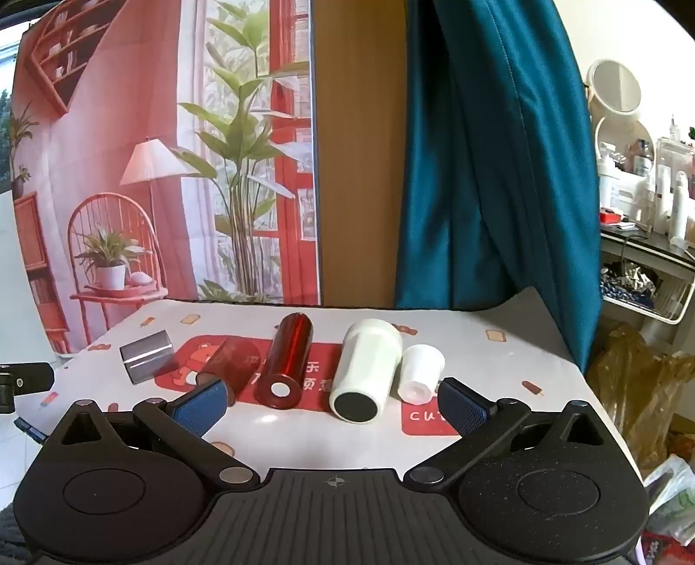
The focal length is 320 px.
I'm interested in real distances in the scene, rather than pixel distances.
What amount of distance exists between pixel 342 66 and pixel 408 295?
22.81 inches

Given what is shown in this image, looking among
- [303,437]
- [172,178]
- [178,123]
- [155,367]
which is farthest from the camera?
[172,178]

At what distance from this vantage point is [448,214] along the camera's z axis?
583 mm

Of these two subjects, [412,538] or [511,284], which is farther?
[511,284]

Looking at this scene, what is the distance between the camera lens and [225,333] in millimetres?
630

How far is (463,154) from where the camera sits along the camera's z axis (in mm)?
505

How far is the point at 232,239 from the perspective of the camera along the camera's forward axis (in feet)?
2.95

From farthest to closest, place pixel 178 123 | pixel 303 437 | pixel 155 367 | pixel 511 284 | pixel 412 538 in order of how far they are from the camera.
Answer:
pixel 178 123 > pixel 511 284 > pixel 155 367 > pixel 303 437 > pixel 412 538

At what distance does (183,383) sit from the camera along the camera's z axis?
1.560 ft

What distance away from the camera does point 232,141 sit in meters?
0.78

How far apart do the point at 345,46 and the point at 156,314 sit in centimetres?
80.7

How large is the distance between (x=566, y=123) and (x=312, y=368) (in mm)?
568

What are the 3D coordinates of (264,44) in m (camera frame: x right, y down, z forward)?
(-0.196, -0.709, 0.664)

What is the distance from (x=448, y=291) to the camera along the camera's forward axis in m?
0.69

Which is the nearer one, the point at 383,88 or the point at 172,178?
the point at 383,88

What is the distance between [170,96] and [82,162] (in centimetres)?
38.6

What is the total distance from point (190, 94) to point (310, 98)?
1.138 ft

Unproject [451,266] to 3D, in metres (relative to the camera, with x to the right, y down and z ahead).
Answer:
(0.243, -0.077, 0.649)

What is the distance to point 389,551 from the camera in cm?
3.8

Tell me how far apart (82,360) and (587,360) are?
985mm

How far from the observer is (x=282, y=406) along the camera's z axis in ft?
1.39

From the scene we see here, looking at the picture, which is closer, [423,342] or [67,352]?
[423,342]

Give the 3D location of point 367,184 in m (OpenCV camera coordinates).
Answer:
(0.072, -0.273, 0.707)
